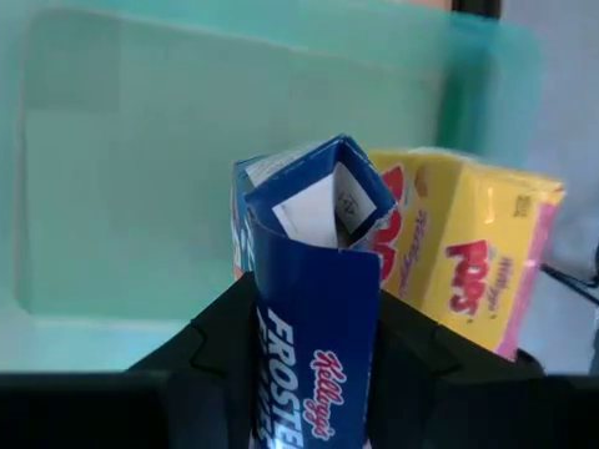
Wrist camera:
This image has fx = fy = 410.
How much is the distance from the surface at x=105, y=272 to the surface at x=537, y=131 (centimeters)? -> 139
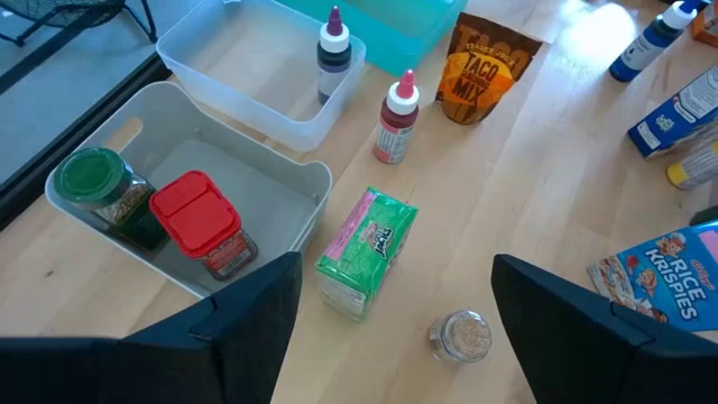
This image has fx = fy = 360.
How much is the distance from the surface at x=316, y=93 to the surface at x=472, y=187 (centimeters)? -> 21
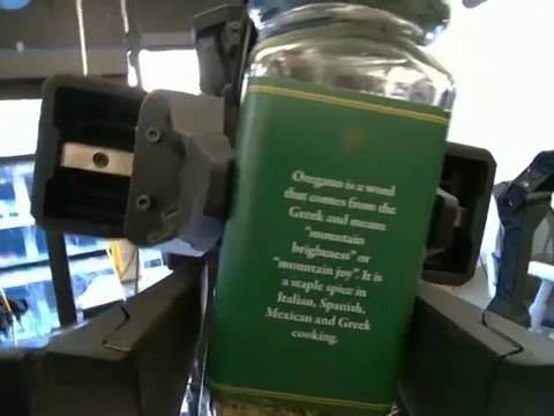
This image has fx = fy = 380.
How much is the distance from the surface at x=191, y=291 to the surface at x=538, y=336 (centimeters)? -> 7
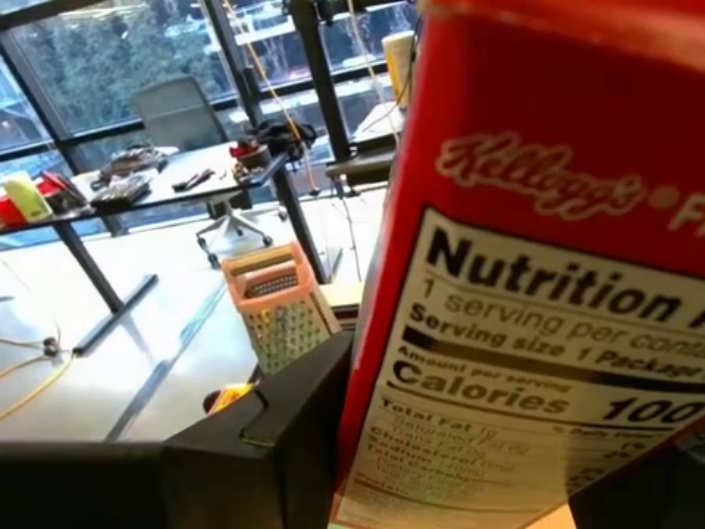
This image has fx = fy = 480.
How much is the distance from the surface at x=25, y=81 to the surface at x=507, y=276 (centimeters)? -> 439
